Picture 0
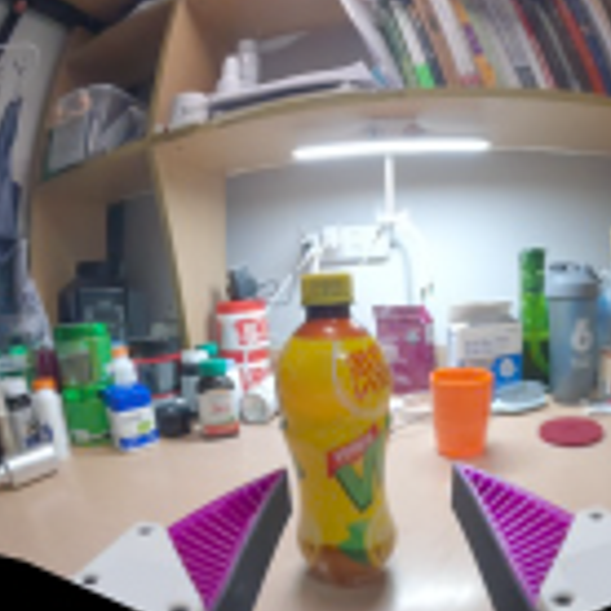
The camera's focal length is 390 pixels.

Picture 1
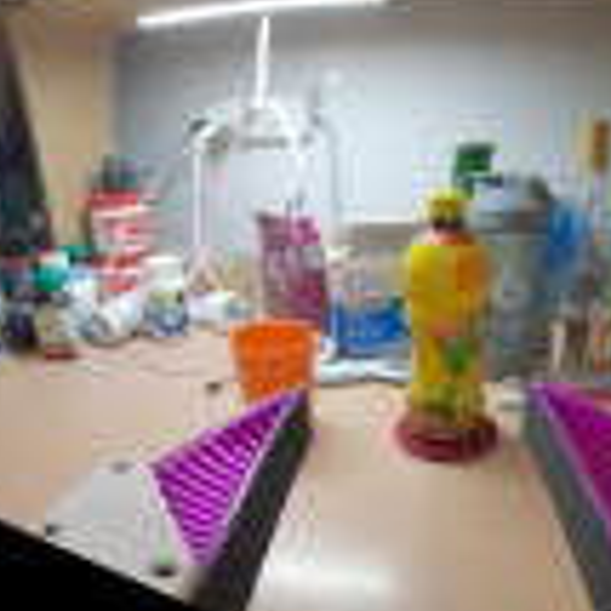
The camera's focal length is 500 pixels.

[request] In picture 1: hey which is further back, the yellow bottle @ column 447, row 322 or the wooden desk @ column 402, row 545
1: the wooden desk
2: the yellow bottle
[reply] 2
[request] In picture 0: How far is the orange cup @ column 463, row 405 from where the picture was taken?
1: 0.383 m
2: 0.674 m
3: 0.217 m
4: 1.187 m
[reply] 1
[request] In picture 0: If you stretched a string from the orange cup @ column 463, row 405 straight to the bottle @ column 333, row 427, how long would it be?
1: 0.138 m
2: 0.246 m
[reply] 2
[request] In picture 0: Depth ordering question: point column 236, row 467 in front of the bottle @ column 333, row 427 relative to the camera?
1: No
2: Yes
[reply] 1
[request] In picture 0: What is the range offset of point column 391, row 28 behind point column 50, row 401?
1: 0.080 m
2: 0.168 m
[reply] 1
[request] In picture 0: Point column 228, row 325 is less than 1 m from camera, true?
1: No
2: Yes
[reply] 2
